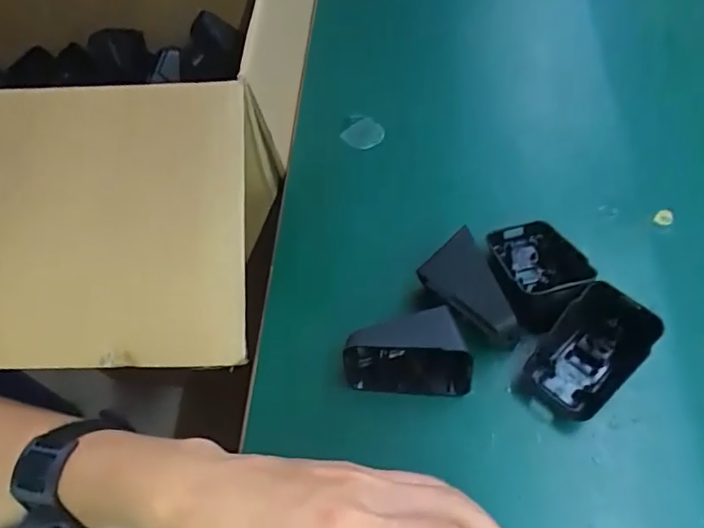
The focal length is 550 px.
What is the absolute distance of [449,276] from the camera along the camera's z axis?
1.055 ft

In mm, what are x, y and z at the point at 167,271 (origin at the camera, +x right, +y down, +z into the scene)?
(-153, 7, 458)

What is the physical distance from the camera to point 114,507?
0.852ft

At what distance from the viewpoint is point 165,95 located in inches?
13.88

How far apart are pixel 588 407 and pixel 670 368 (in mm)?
63

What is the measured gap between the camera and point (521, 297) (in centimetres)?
30.6

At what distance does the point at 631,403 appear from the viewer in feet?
0.989

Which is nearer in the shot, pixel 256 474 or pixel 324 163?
pixel 256 474

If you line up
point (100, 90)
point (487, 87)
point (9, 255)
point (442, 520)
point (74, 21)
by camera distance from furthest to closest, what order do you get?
1. point (74, 21)
2. point (487, 87)
3. point (9, 255)
4. point (100, 90)
5. point (442, 520)

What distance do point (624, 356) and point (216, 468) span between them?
0.716ft

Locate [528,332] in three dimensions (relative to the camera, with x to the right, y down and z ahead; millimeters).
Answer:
(101, 39, 316)

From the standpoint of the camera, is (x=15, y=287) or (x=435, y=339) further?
(x=15, y=287)

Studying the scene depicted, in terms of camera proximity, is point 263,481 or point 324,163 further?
point 324,163

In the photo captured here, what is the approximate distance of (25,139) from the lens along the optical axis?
0.379 m

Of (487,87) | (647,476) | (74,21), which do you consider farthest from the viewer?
(74,21)

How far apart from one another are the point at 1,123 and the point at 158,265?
0.147 meters

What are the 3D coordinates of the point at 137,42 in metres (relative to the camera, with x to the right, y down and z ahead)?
(-0.281, -0.290, 0.723)

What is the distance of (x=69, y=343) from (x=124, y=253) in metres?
0.094

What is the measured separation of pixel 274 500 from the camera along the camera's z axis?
238 mm

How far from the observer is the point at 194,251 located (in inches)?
17.65

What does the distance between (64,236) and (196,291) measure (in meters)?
0.108

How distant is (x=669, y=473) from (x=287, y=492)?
0.197 metres

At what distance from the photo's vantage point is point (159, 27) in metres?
1.075
